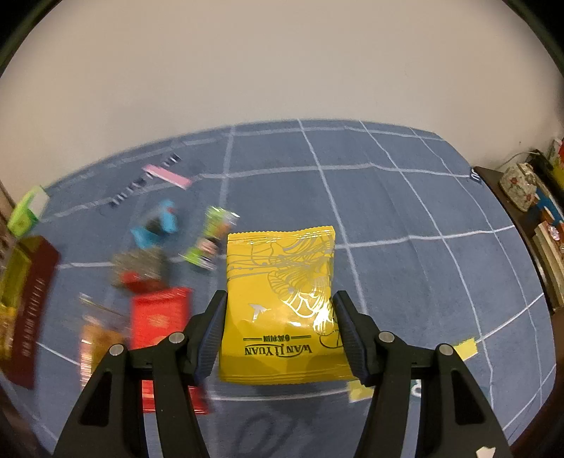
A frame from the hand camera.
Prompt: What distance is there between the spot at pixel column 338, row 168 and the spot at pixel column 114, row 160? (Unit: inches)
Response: 18.0 in

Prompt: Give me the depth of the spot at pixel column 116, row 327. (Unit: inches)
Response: 6.0 in

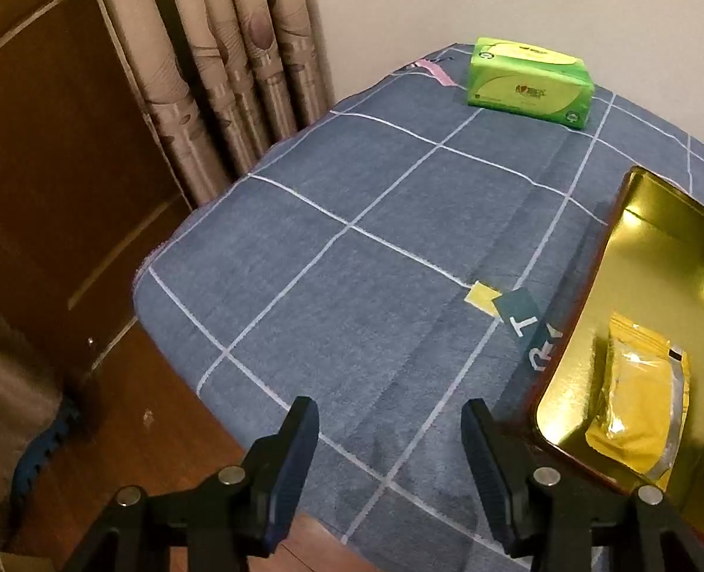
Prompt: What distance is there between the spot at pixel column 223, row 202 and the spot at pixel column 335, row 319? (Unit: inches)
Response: 6.4 in

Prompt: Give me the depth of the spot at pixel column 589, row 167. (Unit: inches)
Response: 10.8 in

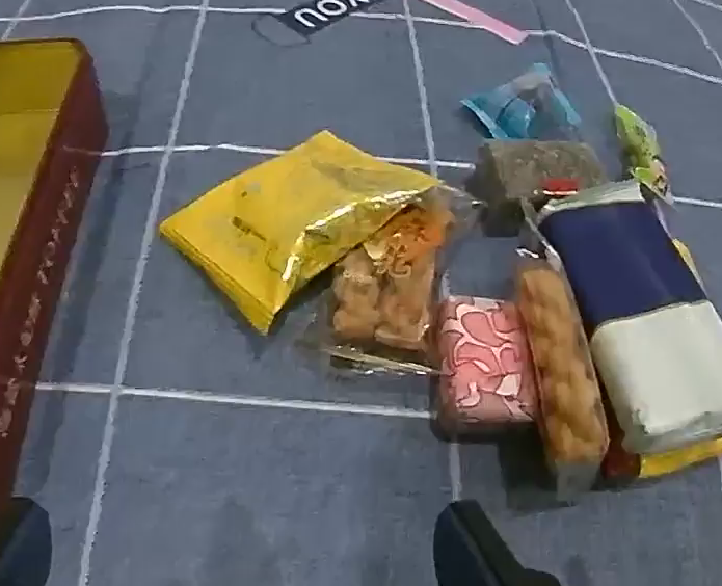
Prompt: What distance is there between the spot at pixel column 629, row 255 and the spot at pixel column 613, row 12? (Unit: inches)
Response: 11.5 in

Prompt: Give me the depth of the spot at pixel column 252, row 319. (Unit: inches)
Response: 8.8 in

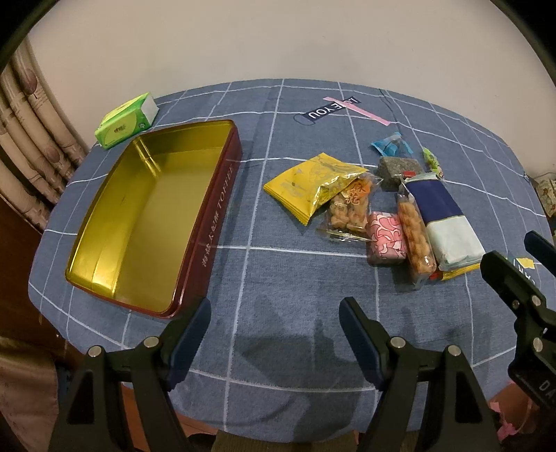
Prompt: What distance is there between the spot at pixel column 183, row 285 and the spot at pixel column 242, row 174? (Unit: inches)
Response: 6.2 in

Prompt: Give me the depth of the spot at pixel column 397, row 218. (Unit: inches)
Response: 7.1 in

